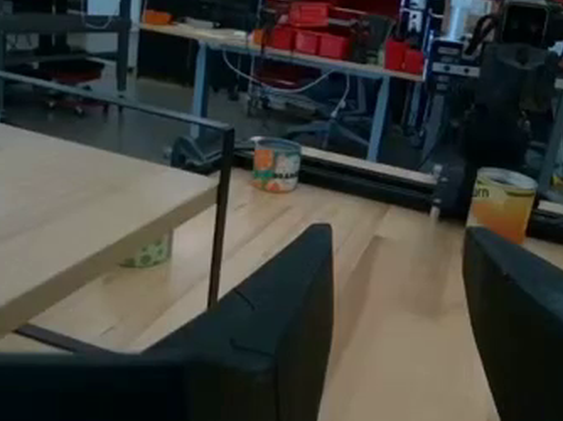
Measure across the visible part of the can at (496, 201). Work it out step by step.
Real span ≈ 6.3 cm
Edge pixels: (473, 195), (530, 211)
Span in pixels = √((530 - 473)² + (211 - 195)²) = 59 px
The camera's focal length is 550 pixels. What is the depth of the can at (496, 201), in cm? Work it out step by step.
Distance = focal length × real span / span in pixels = 550 × 6.3 / 59 = 58.7 cm
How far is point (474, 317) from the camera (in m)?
0.100
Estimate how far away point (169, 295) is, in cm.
44.9
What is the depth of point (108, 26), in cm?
392.8
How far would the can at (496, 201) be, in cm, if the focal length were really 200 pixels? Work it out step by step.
Distance = focal length × real span / span in pixels = 200 × 6.3 / 59 = 21.4 cm
